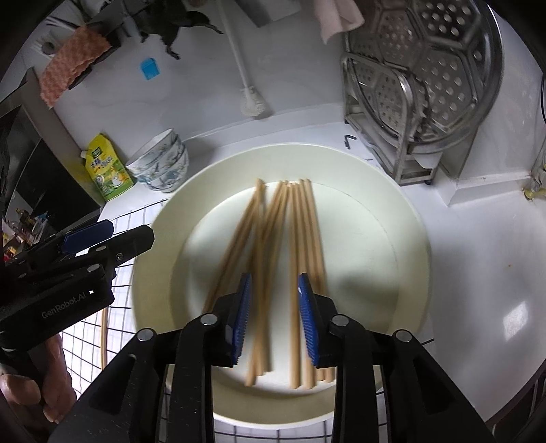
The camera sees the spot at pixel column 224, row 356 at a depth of 2.5 in.
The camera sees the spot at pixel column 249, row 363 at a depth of 6.6 in.
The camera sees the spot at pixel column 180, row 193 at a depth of 9.5 in.
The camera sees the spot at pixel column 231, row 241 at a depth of 9.8 in.
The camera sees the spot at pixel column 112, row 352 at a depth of 8.4 in.
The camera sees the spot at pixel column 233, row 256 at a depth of 9.2 in.
